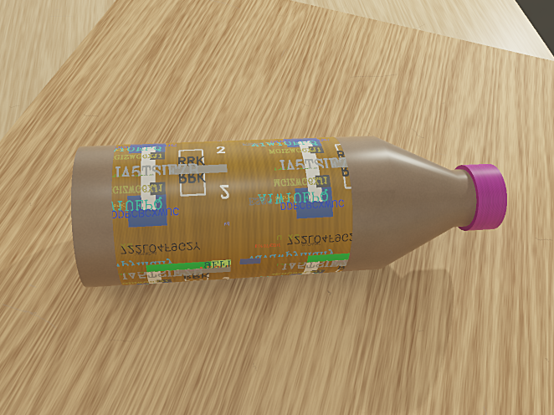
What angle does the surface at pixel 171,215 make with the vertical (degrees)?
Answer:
50 deg
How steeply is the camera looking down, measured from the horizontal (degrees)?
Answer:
52 deg
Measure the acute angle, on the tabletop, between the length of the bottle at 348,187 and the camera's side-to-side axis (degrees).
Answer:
7 deg
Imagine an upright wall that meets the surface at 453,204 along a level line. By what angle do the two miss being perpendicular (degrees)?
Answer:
52 deg
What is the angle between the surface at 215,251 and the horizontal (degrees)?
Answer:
71 deg
